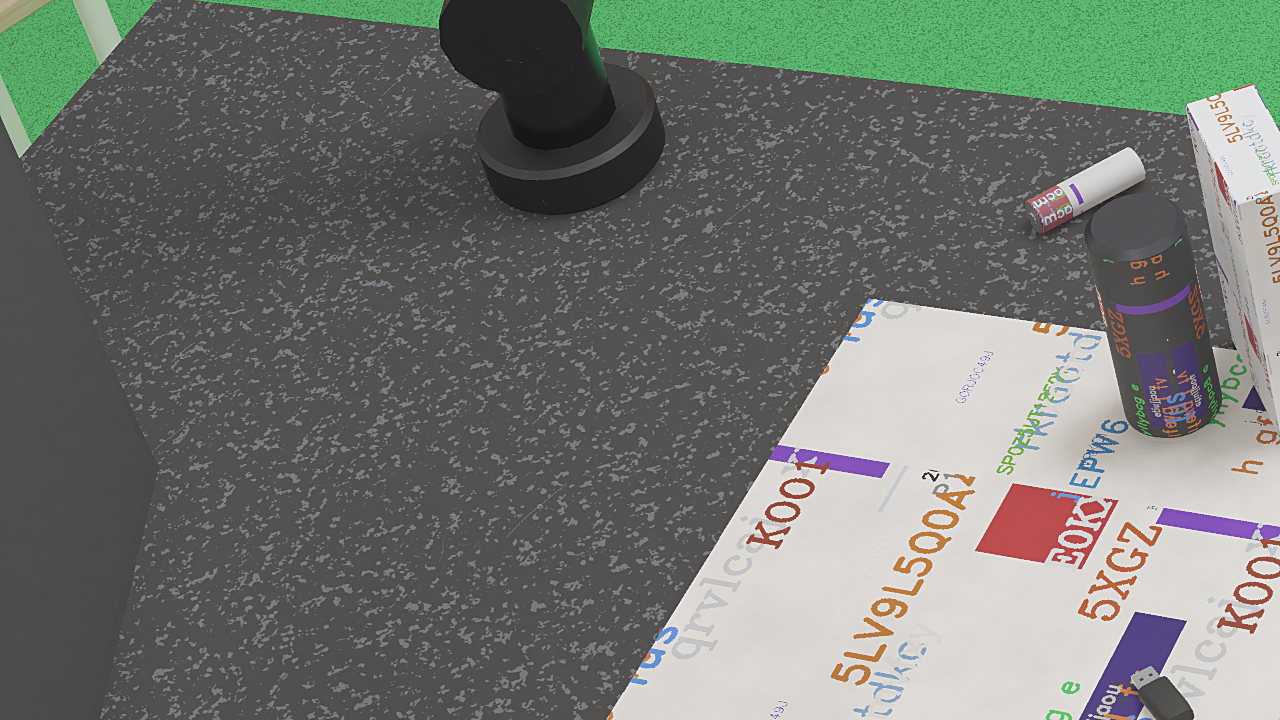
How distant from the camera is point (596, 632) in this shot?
2.087 m

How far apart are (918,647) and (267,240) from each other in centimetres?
59.8

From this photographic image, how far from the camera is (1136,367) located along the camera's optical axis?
80.90 inches

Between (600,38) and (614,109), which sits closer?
(614,109)

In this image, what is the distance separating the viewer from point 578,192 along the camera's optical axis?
2.353 metres

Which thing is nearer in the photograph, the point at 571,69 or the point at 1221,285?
the point at 1221,285

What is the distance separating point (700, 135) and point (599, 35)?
1701 mm

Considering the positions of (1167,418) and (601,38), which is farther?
(601,38)

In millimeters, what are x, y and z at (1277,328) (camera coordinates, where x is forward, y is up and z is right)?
(2014, 16, 330)

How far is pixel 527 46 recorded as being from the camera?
229.3 centimetres

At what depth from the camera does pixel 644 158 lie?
2.366 metres

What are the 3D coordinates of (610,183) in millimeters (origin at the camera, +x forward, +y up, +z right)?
(2356, 107, -18)

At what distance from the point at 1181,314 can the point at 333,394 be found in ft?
1.753

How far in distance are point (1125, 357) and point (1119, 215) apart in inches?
3.14

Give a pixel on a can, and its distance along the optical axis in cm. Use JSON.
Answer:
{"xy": [1154, 315], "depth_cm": 202.6}

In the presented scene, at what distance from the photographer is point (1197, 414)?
2.075 meters

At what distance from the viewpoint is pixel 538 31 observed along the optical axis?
2285 mm

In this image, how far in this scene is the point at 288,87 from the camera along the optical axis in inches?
100.19
